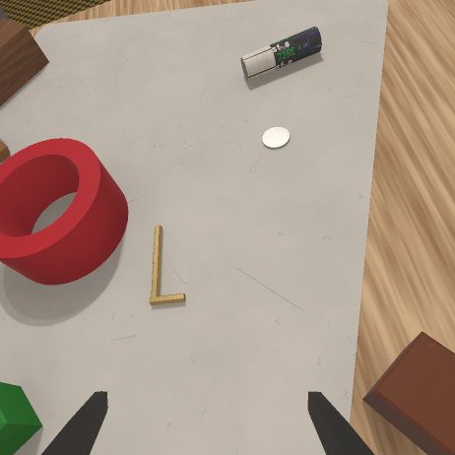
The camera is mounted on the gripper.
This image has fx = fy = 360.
State the distance between the gripper fingertips and the coin.
(a) 45.8 centimetres (b) 24.3 centimetres
b
Robot: what's my move to the hex key in my own frame, on all axes?
(a) 3.7 centimetres to the left, 0.8 centimetres up, 15.3 centimetres forward (b) 3.7 centimetres to the right, 0.8 centimetres up, 15.3 centimetres forward
a
Which is nearer the gripper, the battery or the roll of tape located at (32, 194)?
(a) the roll of tape (b) the battery
a
What's the distance from the claw tips to the block located at (433, 397)?
(a) 11.4 centimetres (b) 52.0 centimetres (c) 24.3 centimetres
a
